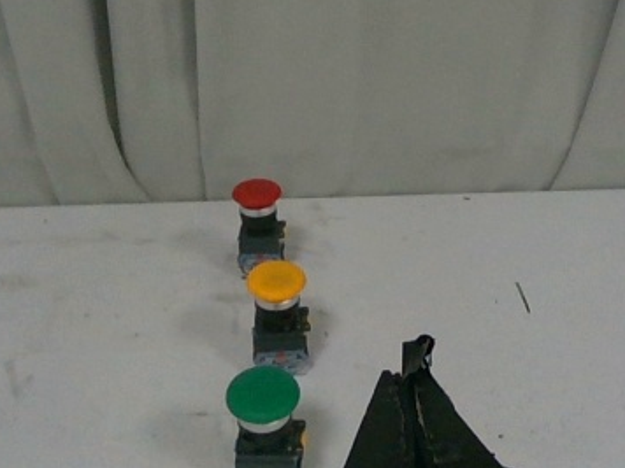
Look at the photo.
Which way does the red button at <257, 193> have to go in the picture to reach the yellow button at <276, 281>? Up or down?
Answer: down
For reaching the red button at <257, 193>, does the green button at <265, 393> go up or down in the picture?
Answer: up
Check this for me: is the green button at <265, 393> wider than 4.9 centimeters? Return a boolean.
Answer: false
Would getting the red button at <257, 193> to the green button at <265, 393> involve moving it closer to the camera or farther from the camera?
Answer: closer
